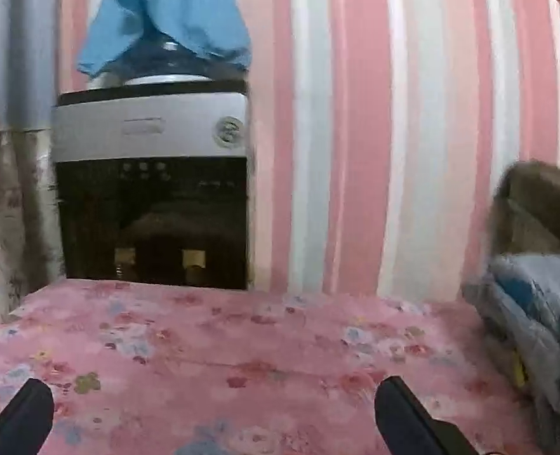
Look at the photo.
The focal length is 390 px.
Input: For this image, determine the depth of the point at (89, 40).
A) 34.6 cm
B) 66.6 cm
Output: B)
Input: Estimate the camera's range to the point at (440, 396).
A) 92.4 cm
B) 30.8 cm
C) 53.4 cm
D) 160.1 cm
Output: B)
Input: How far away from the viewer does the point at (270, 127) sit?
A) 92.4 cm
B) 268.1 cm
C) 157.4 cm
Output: A)
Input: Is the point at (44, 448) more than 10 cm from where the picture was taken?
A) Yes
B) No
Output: A)
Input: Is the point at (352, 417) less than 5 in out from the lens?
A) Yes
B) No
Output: B)
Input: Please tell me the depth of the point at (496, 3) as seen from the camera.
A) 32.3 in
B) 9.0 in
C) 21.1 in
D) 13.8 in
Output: A)
